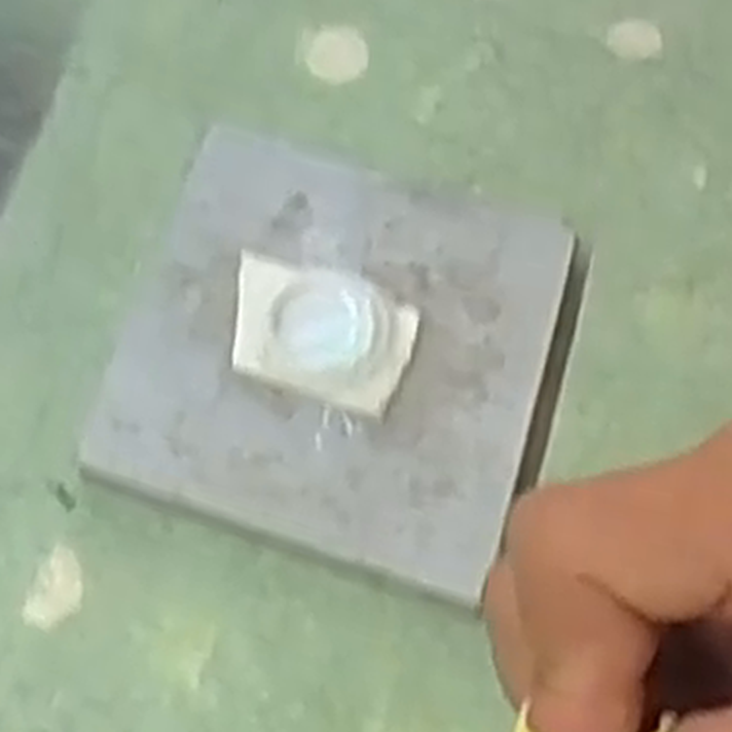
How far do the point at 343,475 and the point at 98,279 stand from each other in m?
0.081

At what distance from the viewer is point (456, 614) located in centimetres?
31.5

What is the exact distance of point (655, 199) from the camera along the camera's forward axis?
36.7 centimetres

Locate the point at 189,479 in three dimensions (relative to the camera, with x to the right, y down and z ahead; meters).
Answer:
(-0.040, 0.025, 0.319)

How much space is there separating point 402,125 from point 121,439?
11.6 cm

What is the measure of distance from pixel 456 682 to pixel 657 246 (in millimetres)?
123

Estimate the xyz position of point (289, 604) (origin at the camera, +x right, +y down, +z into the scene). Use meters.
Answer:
(-0.017, 0.052, 0.315)

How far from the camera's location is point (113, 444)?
31.8 centimetres

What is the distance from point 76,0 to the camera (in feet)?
1.255

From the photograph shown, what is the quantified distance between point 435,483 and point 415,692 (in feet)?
0.148

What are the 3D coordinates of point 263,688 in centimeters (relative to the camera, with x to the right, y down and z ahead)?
(-2.2, 6.9, 30.9)

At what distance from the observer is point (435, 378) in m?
0.332

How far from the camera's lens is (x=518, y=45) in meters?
0.383

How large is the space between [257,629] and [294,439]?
0.043 metres

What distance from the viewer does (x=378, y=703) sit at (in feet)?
1.012

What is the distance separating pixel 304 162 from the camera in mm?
359

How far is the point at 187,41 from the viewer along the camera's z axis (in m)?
0.379

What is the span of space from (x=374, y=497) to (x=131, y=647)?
6.2 centimetres
